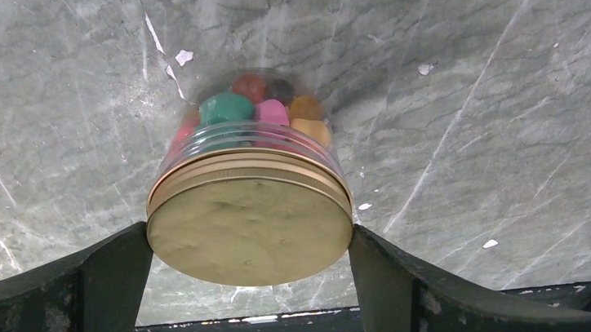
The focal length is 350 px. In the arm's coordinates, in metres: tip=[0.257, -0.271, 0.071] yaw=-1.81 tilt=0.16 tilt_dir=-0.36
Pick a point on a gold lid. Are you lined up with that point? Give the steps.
Gold lid: at (249, 206)
Spot straight below the gripper: (249, 229)
Gap right in the image ≈ 0.000 m
Gap up in the image ≈ 0.024 m
Image right, in the arm's axes = (cos(yaw), sin(yaw)) = (cos(-1.81), sin(-1.81)) = (-0.237, -0.972)
Image up, in the arm's axes = (-sin(yaw), cos(yaw)) = (0.972, -0.237)
Move = gap right × image right + gap up × image up = 0.000 × (-0.237, -0.972) + 0.024 × (0.972, -0.237) = (0.023, -0.006) m
Target = tip + move = (0.257, -0.271) + (0.023, -0.006) = (0.280, -0.277) m
Distance to move = √(0.023² + (-0.006)²) = 0.024 m
Lined up (within 0.02 m)? 0.024 ≥ 0.02, so no
